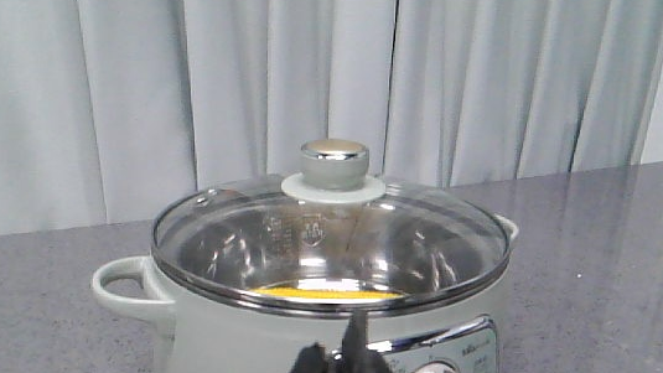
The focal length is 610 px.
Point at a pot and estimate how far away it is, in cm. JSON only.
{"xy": [269, 300], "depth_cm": 31.1}
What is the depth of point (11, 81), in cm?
67.9
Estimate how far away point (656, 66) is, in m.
1.08
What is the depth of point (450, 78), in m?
0.92
